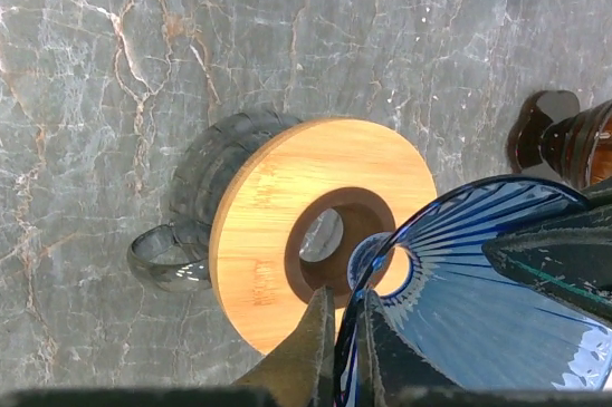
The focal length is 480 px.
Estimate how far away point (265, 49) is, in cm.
28.4
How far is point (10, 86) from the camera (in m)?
0.224
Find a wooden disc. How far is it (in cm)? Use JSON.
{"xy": [340, 164], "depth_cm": 21.0}
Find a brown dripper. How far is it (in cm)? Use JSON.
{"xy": [593, 142], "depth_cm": 35.6}
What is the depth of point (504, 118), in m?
0.415
